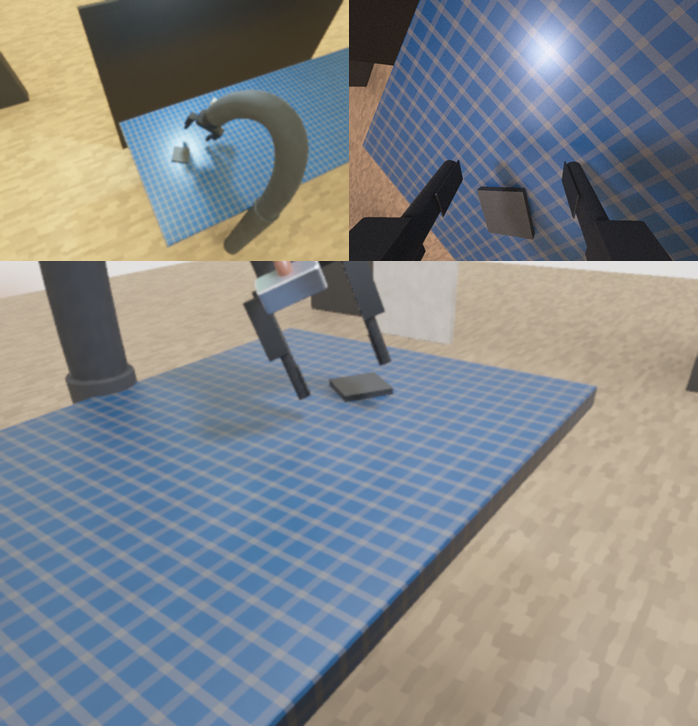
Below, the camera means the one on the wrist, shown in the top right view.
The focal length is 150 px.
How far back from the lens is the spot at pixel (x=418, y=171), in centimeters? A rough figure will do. 25cm
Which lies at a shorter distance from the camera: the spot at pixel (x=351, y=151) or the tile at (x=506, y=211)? The tile at (x=506, y=211)
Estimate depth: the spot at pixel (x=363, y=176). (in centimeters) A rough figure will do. 162cm
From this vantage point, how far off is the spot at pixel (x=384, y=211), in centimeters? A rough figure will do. 165cm
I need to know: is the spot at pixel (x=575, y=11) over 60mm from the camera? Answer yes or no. Yes
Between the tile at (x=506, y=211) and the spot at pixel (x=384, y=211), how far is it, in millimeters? 2198mm
